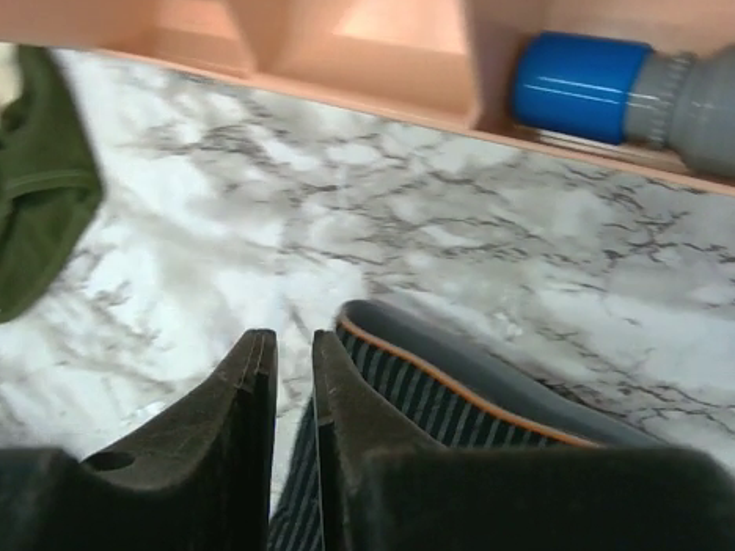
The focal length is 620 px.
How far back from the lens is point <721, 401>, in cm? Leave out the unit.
19.4
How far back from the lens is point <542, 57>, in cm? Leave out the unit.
17.2
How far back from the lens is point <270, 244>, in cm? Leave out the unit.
26.5
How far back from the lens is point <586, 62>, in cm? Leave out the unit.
16.7
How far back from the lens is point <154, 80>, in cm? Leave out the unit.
28.0
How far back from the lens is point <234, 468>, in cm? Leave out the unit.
8.3
